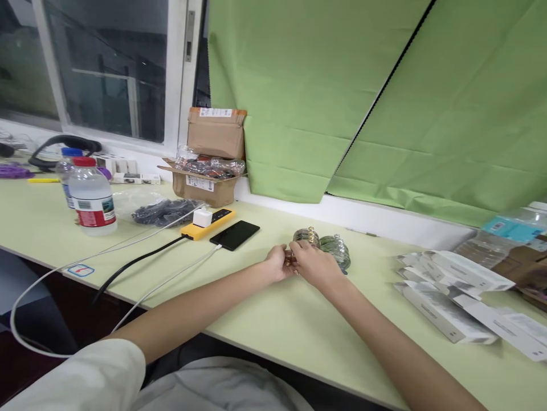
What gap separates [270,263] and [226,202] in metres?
0.401

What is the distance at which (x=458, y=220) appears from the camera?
0.788 metres

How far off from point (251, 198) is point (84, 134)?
1.000m

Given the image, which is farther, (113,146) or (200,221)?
(113,146)

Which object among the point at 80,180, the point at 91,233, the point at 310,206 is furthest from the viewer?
the point at 310,206

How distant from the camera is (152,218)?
44.6cm

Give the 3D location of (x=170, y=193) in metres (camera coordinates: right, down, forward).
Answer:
(-0.408, -0.061, 0.662)

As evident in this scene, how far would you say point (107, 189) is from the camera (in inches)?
13.52

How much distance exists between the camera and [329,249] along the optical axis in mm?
491

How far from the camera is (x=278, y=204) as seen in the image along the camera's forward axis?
0.739 metres

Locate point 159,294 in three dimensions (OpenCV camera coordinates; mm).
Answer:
(-193, 199, 288)

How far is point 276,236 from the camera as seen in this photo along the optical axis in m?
0.551

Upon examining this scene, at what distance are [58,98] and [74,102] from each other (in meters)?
0.055

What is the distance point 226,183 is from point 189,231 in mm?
255

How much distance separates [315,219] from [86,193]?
699mm

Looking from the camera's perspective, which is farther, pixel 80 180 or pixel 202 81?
pixel 202 81

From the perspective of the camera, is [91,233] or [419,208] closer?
[91,233]

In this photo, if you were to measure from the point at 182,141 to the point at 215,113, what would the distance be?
0.284m

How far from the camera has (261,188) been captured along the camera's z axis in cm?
71.3

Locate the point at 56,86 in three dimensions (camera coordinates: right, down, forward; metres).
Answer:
(-1.018, -0.737, 0.711)

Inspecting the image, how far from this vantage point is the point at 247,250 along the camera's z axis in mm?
456

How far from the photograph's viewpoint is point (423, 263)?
57.5 centimetres

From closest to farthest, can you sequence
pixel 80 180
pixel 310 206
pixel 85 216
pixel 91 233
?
pixel 80 180
pixel 85 216
pixel 91 233
pixel 310 206
